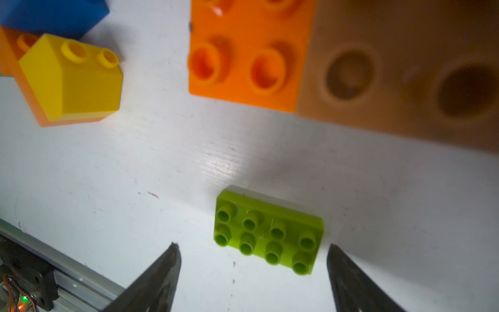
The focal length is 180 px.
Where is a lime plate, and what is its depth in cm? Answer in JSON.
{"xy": [269, 237], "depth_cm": 10.1}
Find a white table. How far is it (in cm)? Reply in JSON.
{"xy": [122, 176], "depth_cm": 13.8}
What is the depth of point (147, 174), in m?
0.130
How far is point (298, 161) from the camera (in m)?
0.098
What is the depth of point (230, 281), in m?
0.136
